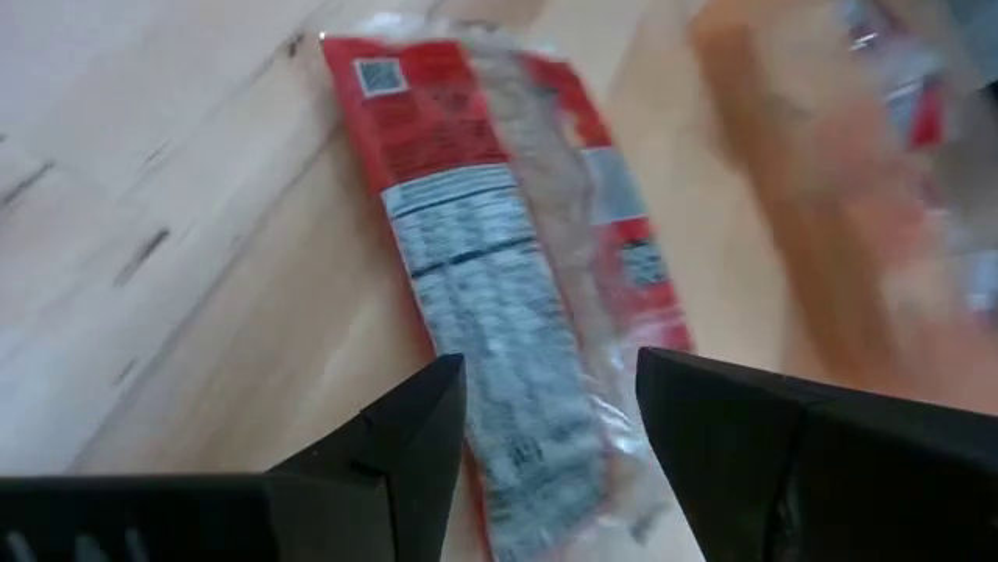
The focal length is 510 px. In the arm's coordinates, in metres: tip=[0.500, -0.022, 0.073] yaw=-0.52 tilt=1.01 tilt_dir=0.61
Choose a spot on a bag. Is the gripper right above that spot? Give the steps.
Bag: pixel (499, 297)
Spot straight below the gripper: (481, 406)
Offset right in the image ≈ 0.002 m
Offset up in the image ≈ 0.030 m
Image right, in the arm's axes = (cos(yaw), sin(yaw)) = (cos(-0.52), sin(-0.52)) = (0.868, -0.497)
Image up, in the arm's axes = (-sin(yaw), cos(yaw)) = (0.497, 0.868)
Move = offset right × image right + offset up × image up = 0.002 × (0.868, -0.497) + 0.030 × (0.497, 0.868) = (0.017, 0.025) m
Goal = tip + move = (0.500, -0.022) + (0.017, 0.025) = (0.517, 0.003) m
Distance to move = √(0.017² + 0.025²) = 0.030 m
Lined up (within 0.02 m)? 0.030 ≥ 0.02, so no
